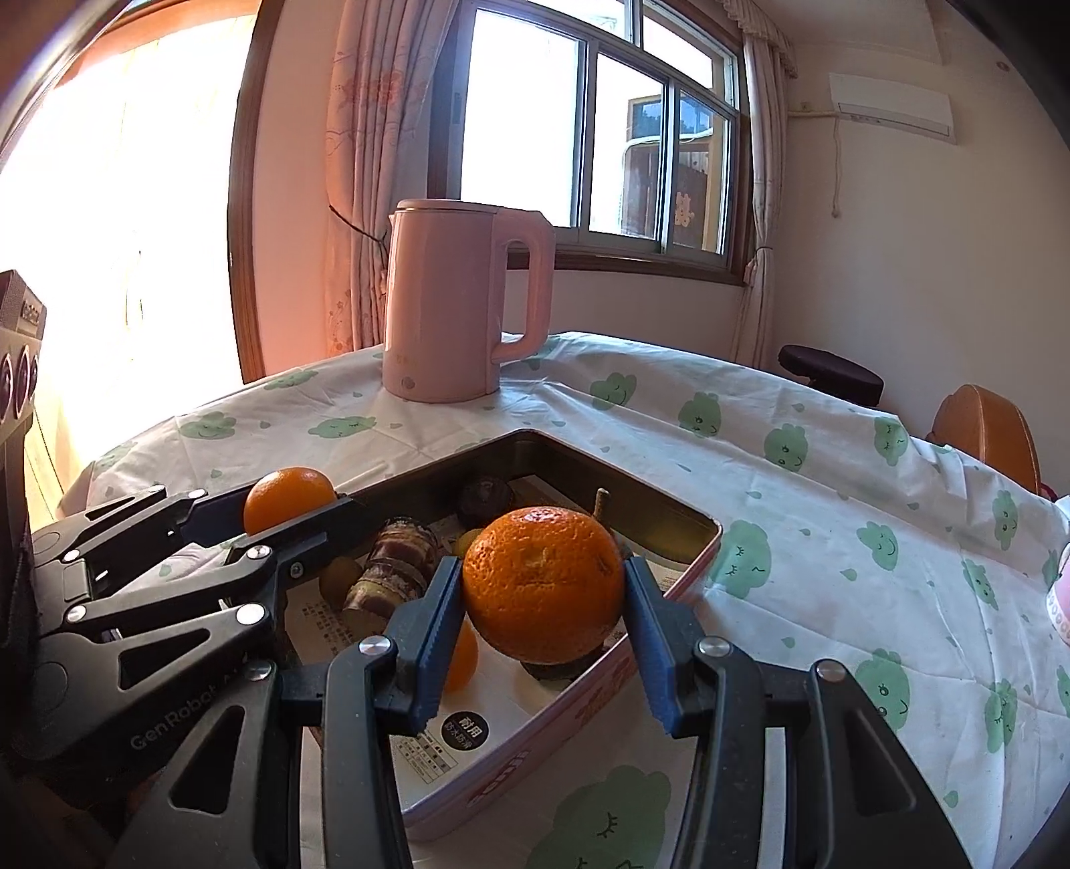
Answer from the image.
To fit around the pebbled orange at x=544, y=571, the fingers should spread four centimetres.
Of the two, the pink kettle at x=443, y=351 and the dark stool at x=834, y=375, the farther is the dark stool.
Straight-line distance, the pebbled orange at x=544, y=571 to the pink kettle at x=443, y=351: thirty-five centimetres.
